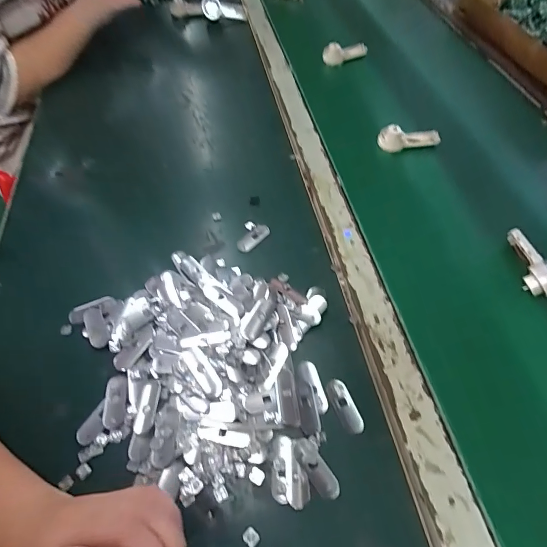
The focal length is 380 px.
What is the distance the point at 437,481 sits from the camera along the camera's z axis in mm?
316

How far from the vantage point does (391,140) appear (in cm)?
57.2

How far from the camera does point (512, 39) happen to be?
693 millimetres

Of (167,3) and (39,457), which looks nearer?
(39,457)

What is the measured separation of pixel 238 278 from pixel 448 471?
0.879 feet

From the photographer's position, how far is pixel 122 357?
1.265ft

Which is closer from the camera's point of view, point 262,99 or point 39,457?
point 39,457

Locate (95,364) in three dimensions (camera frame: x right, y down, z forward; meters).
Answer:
(-0.179, 0.092, 0.385)

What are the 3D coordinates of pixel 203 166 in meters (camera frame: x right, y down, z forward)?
(-0.109, -0.166, 0.591)

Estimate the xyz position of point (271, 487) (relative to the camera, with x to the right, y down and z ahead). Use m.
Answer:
(-0.002, 0.178, 0.316)

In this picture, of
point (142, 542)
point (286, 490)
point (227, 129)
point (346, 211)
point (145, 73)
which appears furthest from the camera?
point (145, 73)

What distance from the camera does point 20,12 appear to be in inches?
25.33

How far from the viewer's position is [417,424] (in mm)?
344

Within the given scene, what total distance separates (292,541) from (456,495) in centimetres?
13.8

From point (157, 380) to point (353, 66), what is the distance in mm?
682

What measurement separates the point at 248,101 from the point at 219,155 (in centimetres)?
12.3

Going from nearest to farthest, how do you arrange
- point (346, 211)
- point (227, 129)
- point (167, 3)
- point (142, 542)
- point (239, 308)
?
1. point (142, 542)
2. point (239, 308)
3. point (346, 211)
4. point (227, 129)
5. point (167, 3)

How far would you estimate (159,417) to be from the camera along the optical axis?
13.57 inches

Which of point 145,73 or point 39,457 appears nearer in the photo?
point 39,457

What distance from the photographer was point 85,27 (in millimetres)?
681

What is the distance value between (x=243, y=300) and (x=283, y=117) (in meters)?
0.351

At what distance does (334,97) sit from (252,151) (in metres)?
0.331

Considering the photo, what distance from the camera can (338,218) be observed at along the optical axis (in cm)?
48.1
